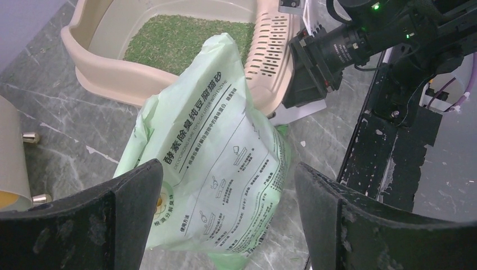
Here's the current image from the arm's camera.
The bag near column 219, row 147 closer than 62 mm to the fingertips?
no

